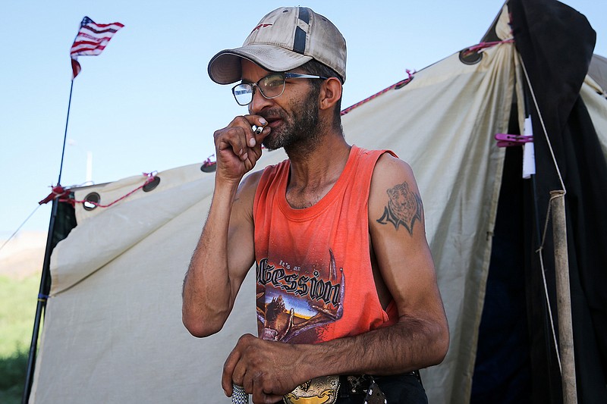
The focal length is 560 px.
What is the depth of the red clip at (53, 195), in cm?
306.8
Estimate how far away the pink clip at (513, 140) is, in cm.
272.9
